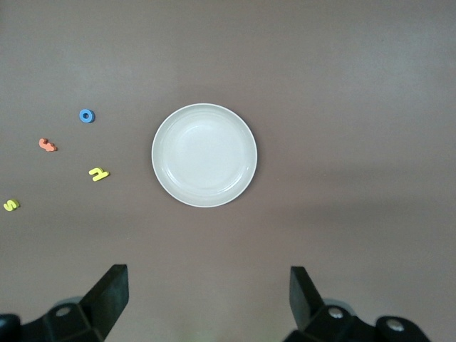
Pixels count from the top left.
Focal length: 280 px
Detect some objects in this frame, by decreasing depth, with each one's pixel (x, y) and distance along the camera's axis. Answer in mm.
1. white plate: [204, 154], 539 mm
2. blue letter o: [86, 115], 529 mm

